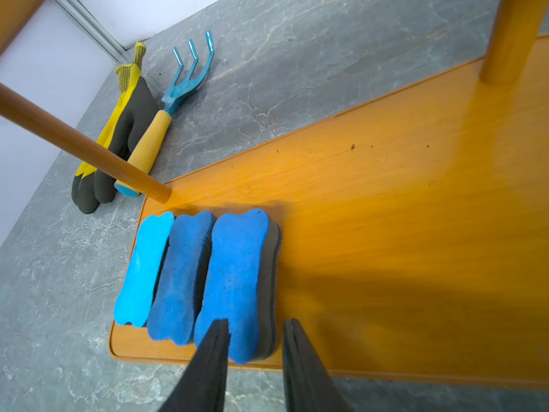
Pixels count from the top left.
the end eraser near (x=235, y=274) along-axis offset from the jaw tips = 3 centimeters
